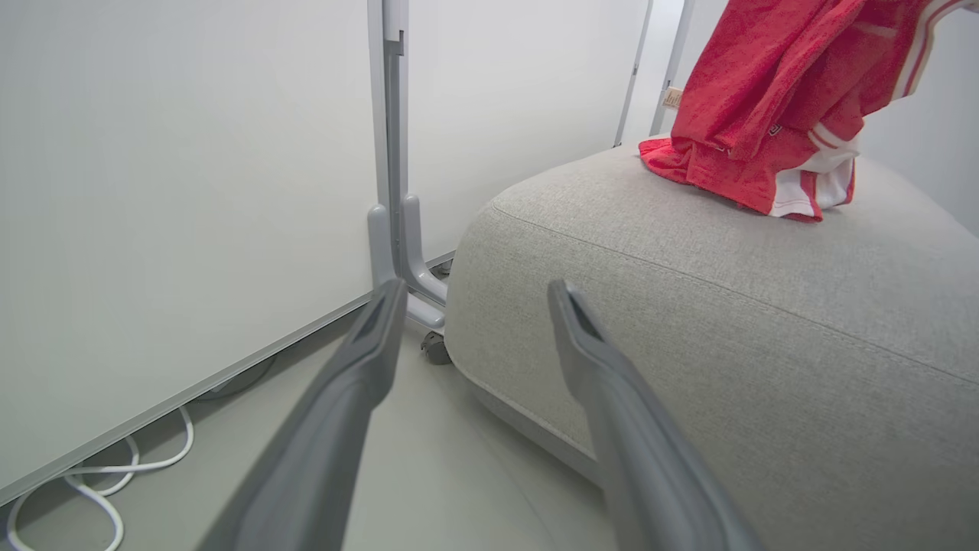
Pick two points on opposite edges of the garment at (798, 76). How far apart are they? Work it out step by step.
Physical span ~ 15.3 cm
Edges: (718, 26), (862, 116)
Span in pixels = sqrt((862 - 718)**2 + (116 - 26)**2) = 170 px
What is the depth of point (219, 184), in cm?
42.5
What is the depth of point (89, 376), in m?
0.38
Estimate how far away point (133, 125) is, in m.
0.34
